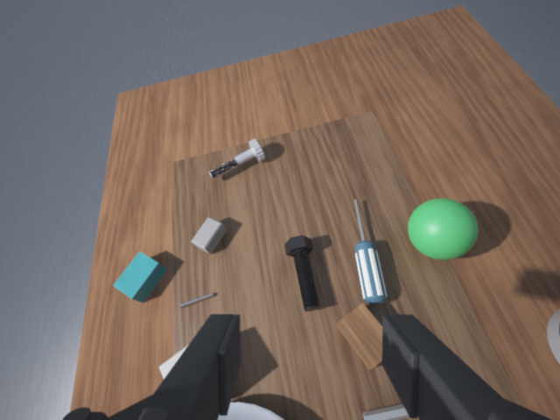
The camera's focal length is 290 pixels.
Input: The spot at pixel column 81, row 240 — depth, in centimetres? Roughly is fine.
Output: The depth is 125 centimetres.
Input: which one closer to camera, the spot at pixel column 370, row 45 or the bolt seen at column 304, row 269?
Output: The bolt seen at column 304, row 269 is in front.
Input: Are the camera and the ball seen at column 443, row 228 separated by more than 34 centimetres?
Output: no
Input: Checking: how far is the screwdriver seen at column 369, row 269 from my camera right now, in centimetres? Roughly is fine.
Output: It's about 27 centimetres away.
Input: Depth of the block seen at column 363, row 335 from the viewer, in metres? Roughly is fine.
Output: 0.25 metres from the camera.
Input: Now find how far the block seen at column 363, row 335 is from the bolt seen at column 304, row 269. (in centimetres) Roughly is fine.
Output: About 8 centimetres apart.
